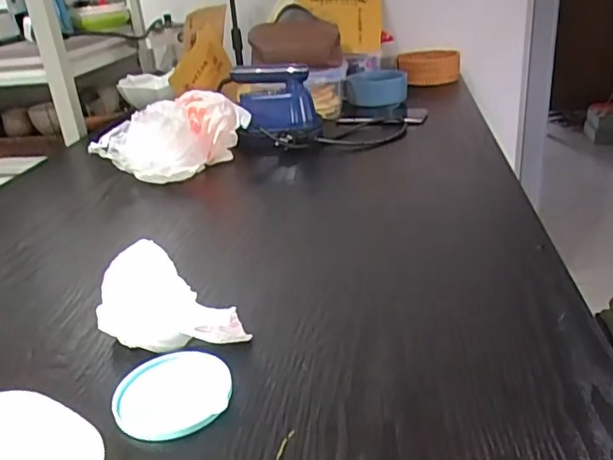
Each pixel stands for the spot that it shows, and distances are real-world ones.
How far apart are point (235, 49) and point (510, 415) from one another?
1.11 metres

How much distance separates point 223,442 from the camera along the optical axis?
359 mm

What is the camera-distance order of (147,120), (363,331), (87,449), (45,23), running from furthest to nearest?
(45,23) > (147,120) > (363,331) > (87,449)

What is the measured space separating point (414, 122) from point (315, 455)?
2.388ft

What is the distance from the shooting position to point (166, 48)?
52.34 inches

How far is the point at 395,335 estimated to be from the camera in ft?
1.45

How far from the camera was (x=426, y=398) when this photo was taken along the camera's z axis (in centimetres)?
37.5

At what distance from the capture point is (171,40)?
130.8 cm

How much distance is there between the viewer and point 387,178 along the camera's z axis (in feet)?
2.43

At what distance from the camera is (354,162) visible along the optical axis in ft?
2.71

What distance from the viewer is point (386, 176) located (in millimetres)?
745

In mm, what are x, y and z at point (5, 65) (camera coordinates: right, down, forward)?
(-582, -317, 1077)

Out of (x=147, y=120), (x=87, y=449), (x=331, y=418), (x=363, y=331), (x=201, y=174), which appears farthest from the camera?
(x=201, y=174)

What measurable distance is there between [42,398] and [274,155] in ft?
1.90

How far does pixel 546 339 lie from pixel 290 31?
81.5 cm

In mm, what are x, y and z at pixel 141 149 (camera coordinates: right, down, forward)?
(-222, -109, 752)

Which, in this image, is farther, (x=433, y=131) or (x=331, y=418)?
(x=433, y=131)

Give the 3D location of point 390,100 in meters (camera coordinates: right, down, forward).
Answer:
(0.162, -0.251, 1.081)

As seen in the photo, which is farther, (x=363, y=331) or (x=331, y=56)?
(x=331, y=56)

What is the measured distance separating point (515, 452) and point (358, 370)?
0.393 feet

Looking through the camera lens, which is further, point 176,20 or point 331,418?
point 176,20

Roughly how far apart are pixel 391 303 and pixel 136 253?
22.5 cm

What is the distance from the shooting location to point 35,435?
13.35 inches
